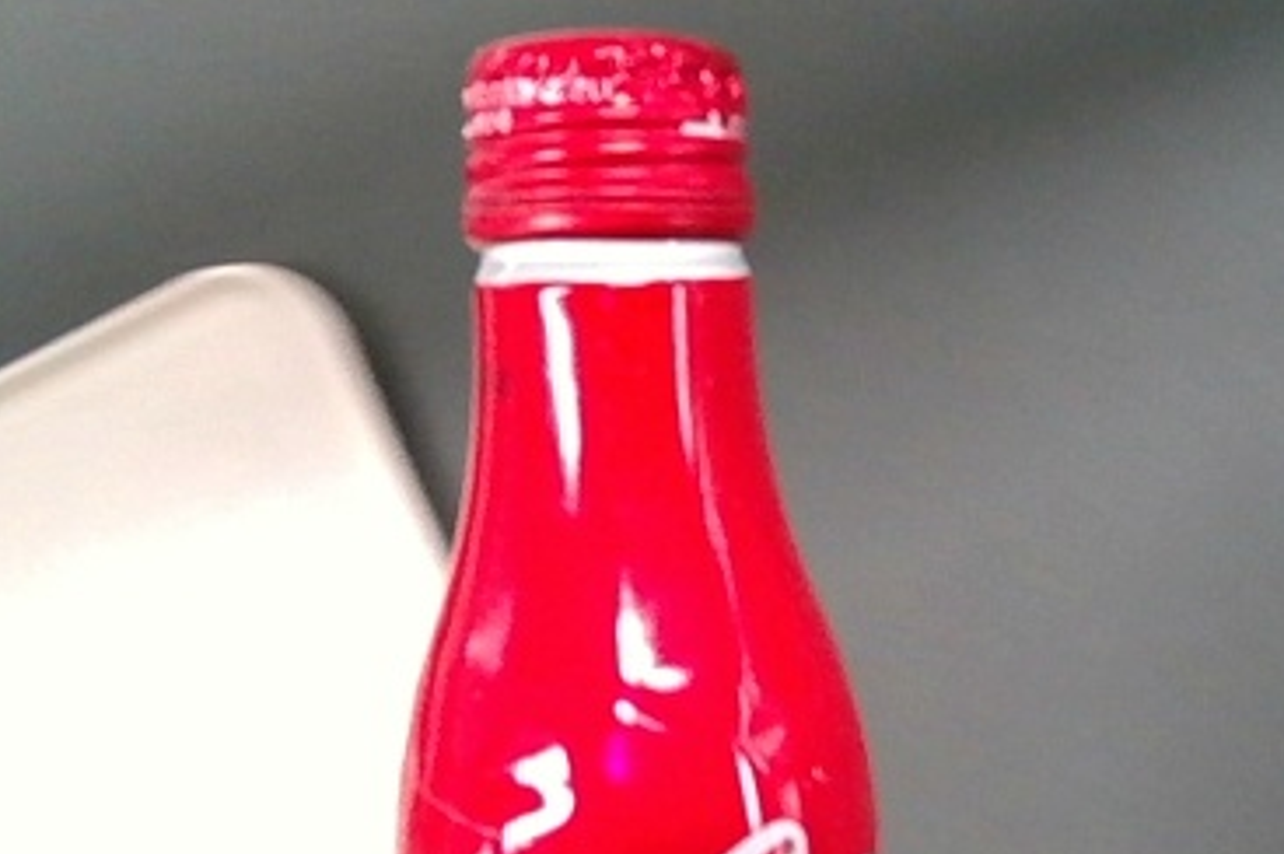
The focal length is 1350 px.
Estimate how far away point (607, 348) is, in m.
0.126
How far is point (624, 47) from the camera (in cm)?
12.5
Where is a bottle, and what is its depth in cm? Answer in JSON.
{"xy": [642, 831], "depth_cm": 12.3}
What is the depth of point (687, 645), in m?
0.126
